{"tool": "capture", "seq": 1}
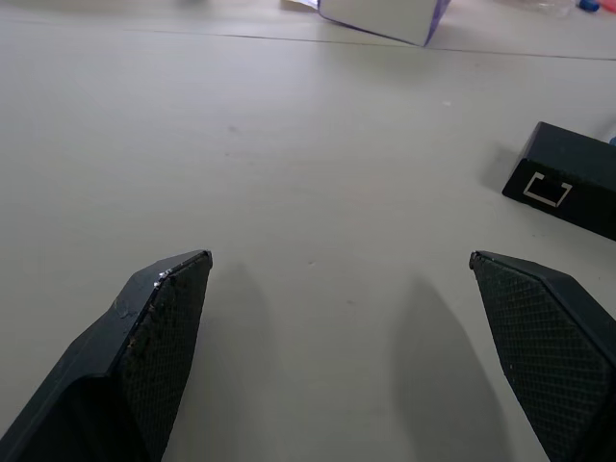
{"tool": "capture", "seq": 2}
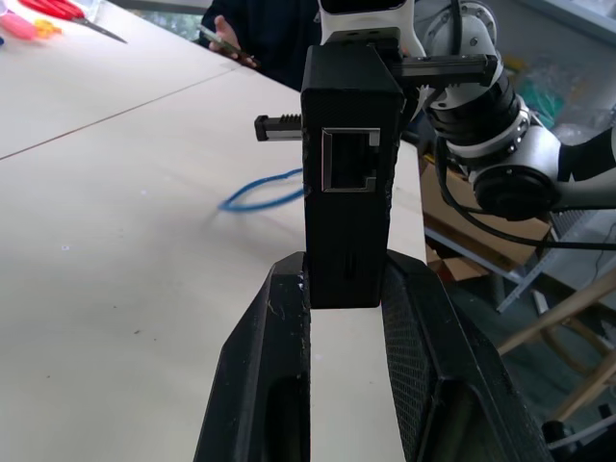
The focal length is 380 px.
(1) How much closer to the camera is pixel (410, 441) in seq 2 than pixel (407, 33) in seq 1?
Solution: 19 centimetres
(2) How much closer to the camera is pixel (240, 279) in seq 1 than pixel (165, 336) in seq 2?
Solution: 10 centimetres
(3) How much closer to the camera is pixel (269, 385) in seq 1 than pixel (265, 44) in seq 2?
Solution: 85 centimetres
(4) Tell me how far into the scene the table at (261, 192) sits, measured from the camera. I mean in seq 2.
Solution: 38 centimetres
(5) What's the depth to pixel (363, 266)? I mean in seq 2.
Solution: 9 centimetres
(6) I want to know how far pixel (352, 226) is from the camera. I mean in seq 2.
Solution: 9 centimetres
